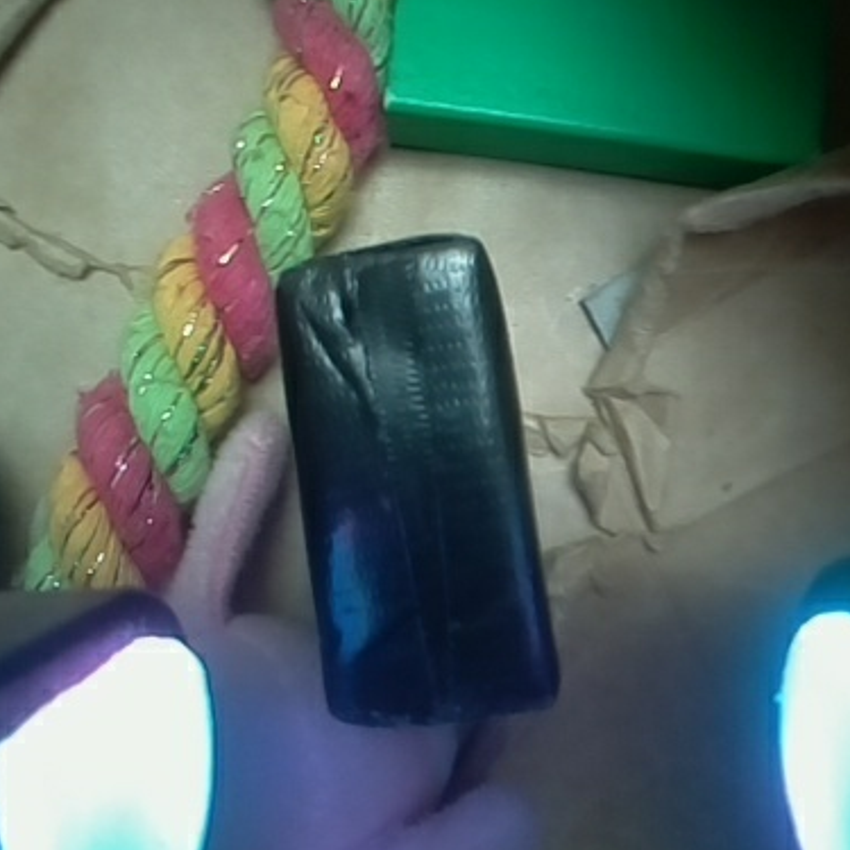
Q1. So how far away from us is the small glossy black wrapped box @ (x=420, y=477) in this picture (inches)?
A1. 2.7

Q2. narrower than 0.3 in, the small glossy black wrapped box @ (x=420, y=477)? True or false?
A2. false

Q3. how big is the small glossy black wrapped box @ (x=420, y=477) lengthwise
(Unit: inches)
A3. 1.8

